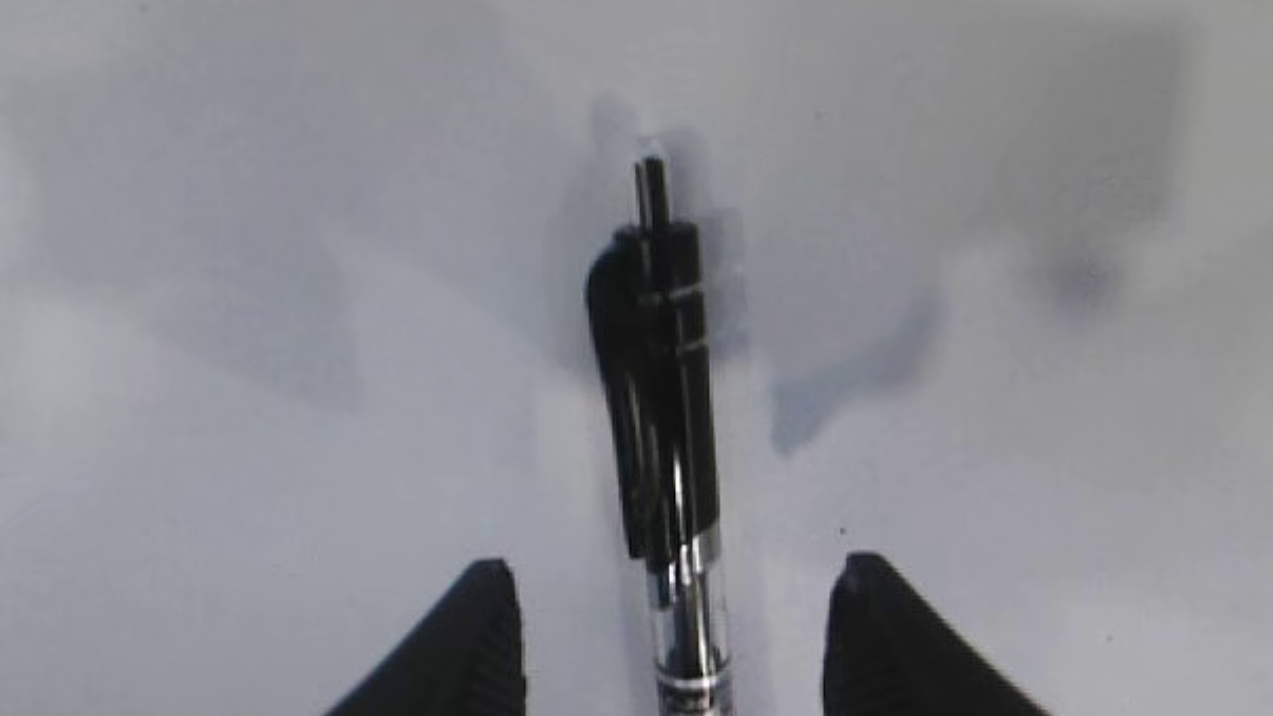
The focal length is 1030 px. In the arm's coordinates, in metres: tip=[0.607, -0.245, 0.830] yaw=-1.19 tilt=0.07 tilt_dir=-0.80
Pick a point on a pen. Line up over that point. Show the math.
Pen: at (672, 537)
Spot straight below the gripper: (654, 485)
Error right in the picture ≈ 0.002 m
Error up in the picture ≈ -0.008 m
Picture right, in the arm's axes = (cos(yaw), sin(yaw)) = (cos(-1.19), sin(-1.19)) = (0.372, -0.928)
Picture up, in the arm's axes = (-sin(yaw), cos(yaw)) = (0.928, 0.372)
Move = error right * picture right + error up * picture up = 0.002 * (0.372, -0.928) + (-0.008) * (0.928, 0.372) = (-0.007, -0.005) m
Target = tip + move = (0.607, -0.245) + (-0.007, -0.005) = (0.600, -0.250) m
Distance to move = sqrt((-0.007)^2 + (-0.005)^2) = 0.009 m
Lined up before moving (within 0.02 m)? 0.009 < 0.02, so yes
